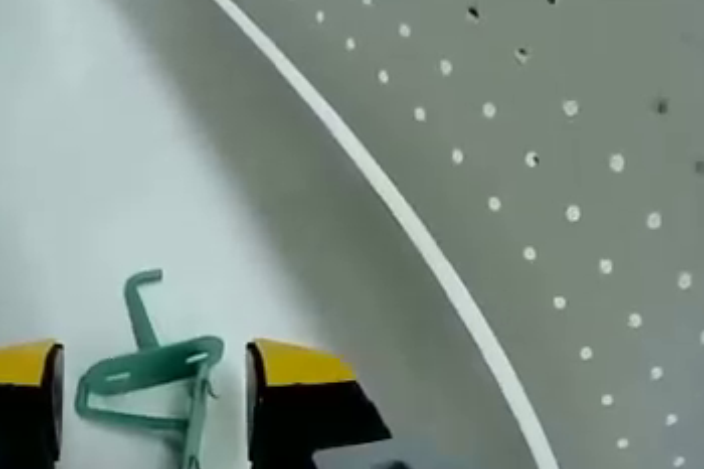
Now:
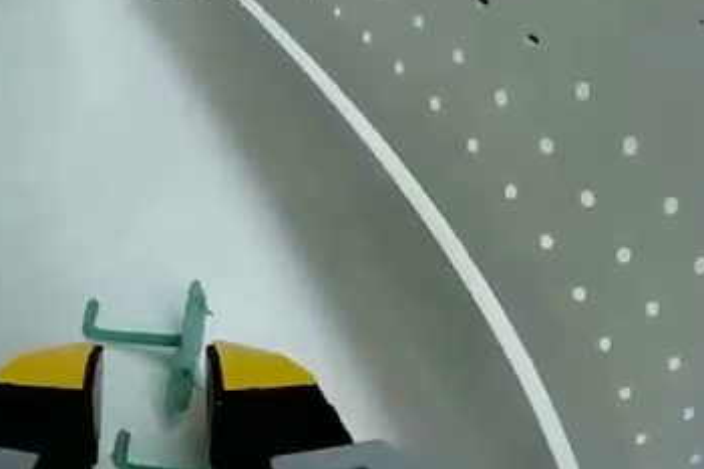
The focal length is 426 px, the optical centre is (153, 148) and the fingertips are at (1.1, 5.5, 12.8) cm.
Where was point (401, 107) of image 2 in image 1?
[383, 115]
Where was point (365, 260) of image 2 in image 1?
[339, 257]
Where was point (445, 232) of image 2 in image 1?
[423, 236]
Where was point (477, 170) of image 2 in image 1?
[460, 180]
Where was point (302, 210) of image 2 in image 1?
[275, 204]
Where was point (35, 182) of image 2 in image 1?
[4, 165]
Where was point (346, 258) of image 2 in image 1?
[320, 254]
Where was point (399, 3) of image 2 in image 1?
[385, 9]
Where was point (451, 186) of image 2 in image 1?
[431, 193]
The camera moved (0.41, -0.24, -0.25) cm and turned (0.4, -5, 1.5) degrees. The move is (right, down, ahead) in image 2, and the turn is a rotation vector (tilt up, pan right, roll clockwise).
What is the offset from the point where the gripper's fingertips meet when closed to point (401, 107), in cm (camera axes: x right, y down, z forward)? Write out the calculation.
In image 1: (383, 115)
Lens distortion: too large to triangulate
Depth ≈ 17.7 cm
Right of the camera ≈ 11.7 cm
Down from the camera ≈ -1.9 cm
Offset = (right, down, depth) − fingertips = (11.7, -1.9, 17.7) − (1.1, 5.5, 12.8) = (10.6, -7.4, 4.9) cm
Between the fingers? no
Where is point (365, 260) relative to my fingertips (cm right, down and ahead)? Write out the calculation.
In image 1: (339, 257)
Lens distortion: too large to triangulate
Depth ≈ 15.9 cm
Right of the camera ≈ 8.9 cm
Down from the camera ≈ 4.7 cm
Offset = (right, down, depth) − fingertips = (8.9, 4.7, 15.9) − (1.1, 5.5, 12.8) = (7.8, -0.8, 3.1) cm
Between the fingers? no
